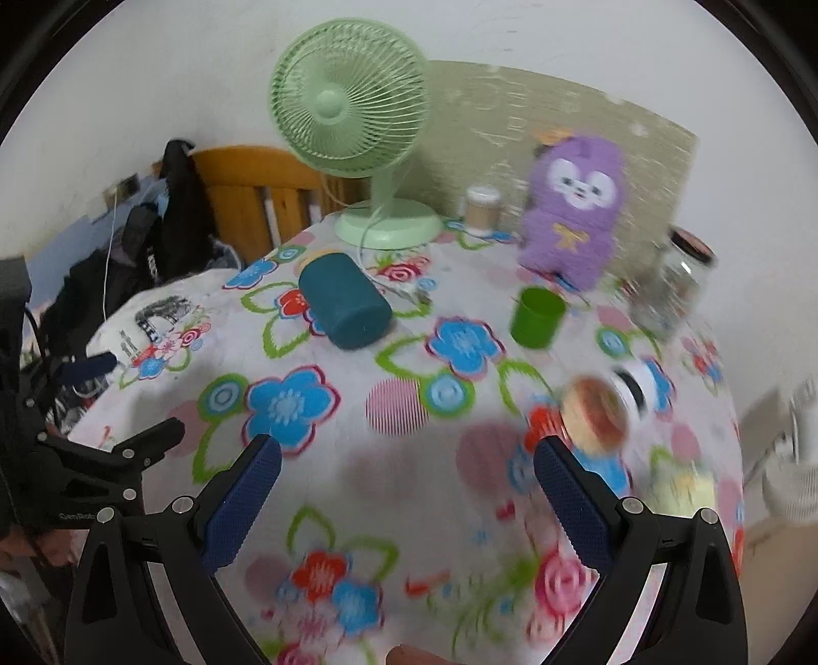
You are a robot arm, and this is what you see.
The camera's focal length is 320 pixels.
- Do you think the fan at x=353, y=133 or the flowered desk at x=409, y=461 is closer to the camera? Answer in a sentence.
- Looking at the fan at x=353, y=133 and the flowered desk at x=409, y=461, what sits nearer the lens is the flowered desk.
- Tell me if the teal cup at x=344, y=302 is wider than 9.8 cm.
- no
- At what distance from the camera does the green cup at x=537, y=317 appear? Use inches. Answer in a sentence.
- The green cup at x=537, y=317 is at a depth of 11.0 in.
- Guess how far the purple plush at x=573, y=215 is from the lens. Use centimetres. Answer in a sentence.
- The distance from the camera to the purple plush at x=573, y=215 is 33.7 cm.
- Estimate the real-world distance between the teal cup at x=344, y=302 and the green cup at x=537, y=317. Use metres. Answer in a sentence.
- The distance separating the teal cup at x=344, y=302 and the green cup at x=537, y=317 is roughly 0.180 m.
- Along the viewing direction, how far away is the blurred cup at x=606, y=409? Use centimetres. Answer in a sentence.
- The blurred cup at x=606, y=409 sits 21.3 cm from the camera.
